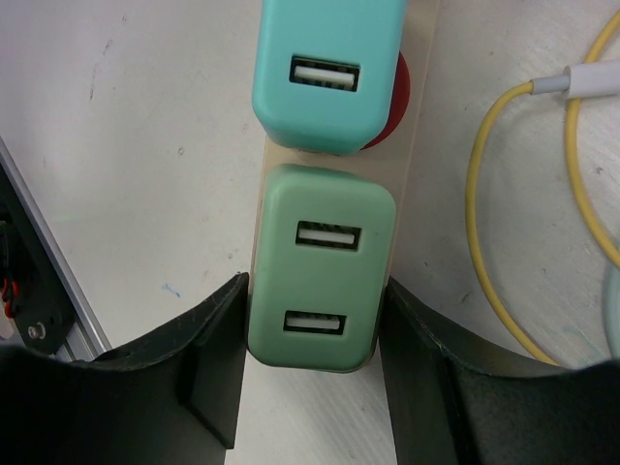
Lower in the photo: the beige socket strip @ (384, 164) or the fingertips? the fingertips
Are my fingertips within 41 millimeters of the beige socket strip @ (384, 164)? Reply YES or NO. NO
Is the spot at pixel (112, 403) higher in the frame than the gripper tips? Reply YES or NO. NO
